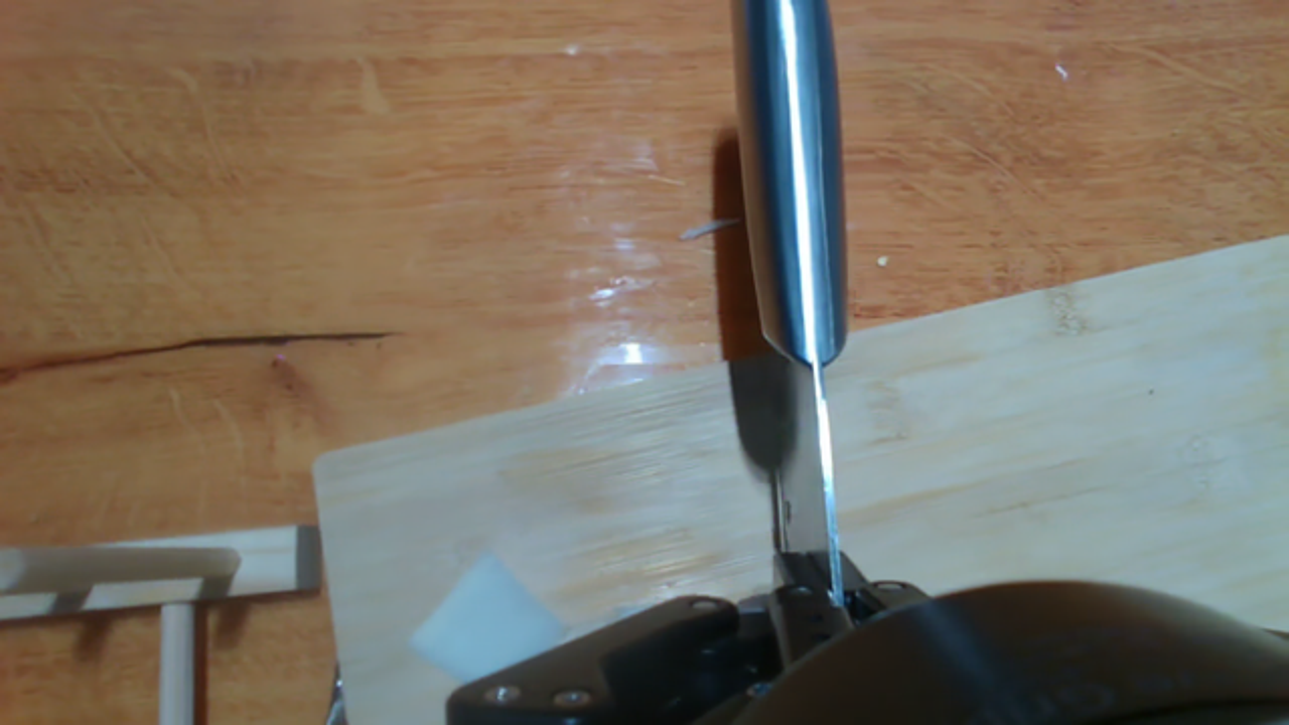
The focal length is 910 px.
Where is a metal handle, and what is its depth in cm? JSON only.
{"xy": [786, 59], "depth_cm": 18.6}
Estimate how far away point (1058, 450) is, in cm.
27.7
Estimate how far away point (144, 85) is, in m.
0.328
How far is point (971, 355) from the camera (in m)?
0.283
